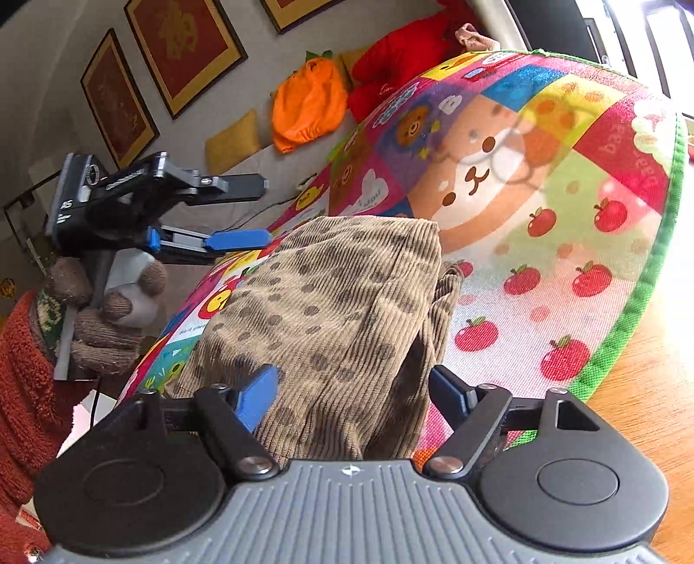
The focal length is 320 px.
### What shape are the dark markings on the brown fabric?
Round spots.

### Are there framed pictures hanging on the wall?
Yes, there are.

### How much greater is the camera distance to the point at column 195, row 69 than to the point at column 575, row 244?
1115 millimeters.

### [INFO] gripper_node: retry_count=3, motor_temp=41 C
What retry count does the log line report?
The log line reports a retry count of 3.

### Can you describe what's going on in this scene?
A spotted, ribbed brown cloth is bunched up on a colorful cartoon mat, with a gripper's jaws in the foreground. On the left, a gloved hand in a red sleeve holds another gripper with blue tips. Behind them are cushions, a bright orange item and framed pictures on a pale wall.

